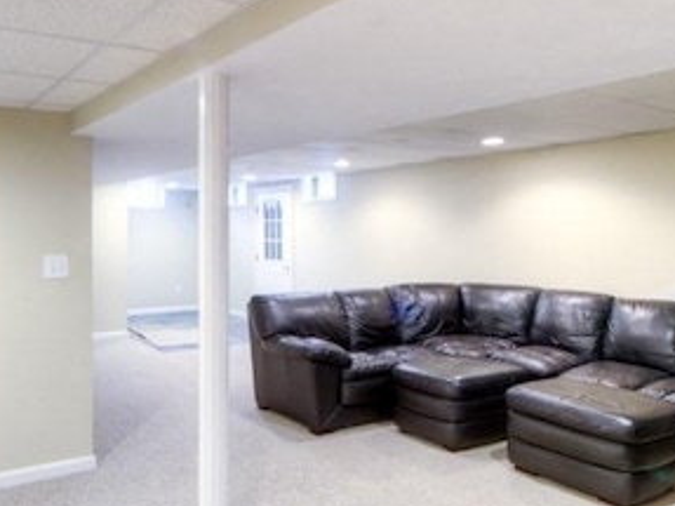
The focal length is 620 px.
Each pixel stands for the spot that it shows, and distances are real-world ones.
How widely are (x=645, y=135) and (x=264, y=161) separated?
354 centimetres

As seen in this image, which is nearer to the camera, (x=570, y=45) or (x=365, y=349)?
(x=570, y=45)

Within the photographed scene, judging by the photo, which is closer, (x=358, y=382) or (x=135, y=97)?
(x=135, y=97)

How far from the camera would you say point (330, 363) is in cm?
450

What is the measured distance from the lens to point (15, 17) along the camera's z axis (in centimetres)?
198

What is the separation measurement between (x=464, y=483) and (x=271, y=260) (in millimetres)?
6292

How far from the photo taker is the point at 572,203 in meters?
5.71

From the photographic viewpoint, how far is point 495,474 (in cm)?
382

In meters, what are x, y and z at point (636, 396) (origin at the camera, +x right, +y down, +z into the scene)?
(1.68, 0.82, 3.70)

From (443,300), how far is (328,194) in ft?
9.26

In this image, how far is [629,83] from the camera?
3525 mm

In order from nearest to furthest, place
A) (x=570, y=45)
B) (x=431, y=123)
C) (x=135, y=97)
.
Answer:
(x=570, y=45), (x=135, y=97), (x=431, y=123)

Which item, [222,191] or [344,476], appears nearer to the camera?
[222,191]

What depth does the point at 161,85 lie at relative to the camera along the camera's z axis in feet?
8.31

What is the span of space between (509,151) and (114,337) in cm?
561

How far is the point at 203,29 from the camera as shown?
219 cm

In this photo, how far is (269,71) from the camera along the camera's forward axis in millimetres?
2253

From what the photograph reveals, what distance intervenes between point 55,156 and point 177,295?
25.6 feet

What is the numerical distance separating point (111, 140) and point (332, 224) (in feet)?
15.4

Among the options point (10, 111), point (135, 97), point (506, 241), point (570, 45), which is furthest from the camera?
point (506, 241)

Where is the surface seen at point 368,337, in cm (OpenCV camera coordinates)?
(24, 75, 547)

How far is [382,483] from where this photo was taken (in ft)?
11.8

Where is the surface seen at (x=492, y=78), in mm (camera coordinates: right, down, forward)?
(561, -643, 2385)
